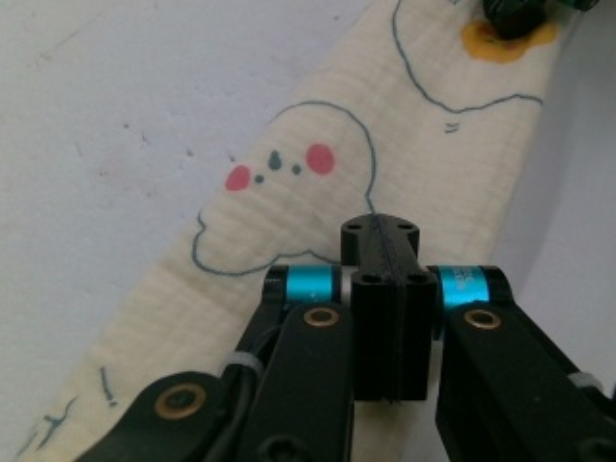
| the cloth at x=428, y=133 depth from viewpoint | 12.7 cm |
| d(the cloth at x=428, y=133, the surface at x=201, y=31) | 10.3 cm |
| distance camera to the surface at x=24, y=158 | 14.2 cm |
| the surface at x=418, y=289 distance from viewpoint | 7.5 cm |
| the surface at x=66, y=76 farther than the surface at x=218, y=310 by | 6.4 cm |
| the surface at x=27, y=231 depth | 13.0 cm |
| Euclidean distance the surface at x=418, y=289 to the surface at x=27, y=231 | 11.8 cm |
